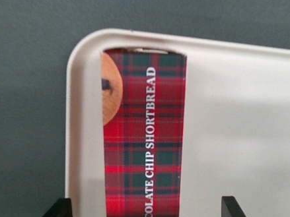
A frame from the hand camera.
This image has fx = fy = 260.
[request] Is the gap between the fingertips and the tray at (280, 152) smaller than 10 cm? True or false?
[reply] False
